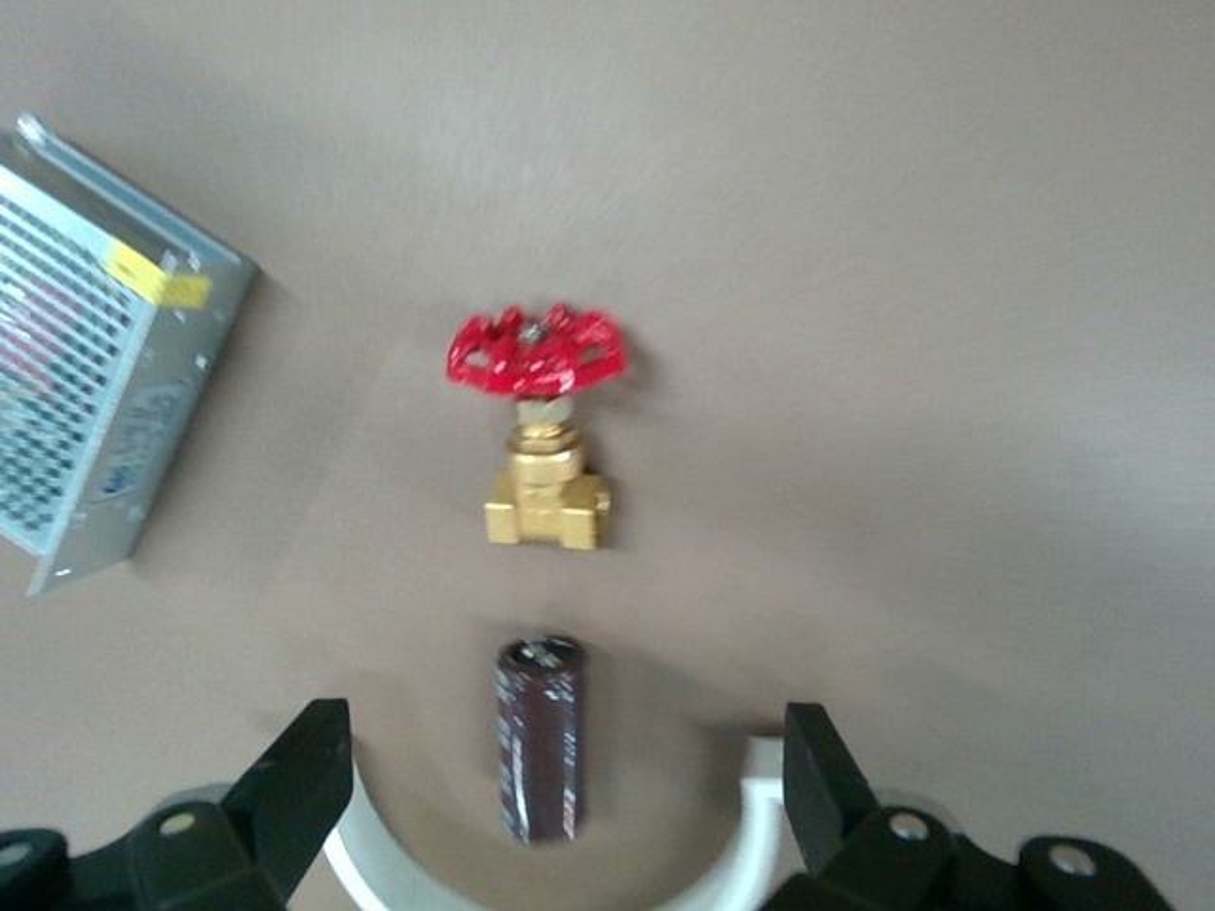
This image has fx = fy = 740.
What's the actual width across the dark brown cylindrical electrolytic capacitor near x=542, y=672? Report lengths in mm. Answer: 27 millimetres
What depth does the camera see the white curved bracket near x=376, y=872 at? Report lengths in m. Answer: 0.269 metres
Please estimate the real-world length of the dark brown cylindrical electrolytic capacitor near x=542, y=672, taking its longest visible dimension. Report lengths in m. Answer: 0.067 metres
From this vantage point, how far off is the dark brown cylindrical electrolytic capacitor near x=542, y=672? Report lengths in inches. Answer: 9.3 inches
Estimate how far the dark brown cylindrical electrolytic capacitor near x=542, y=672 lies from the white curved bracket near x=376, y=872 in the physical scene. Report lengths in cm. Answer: 11.0 centimetres
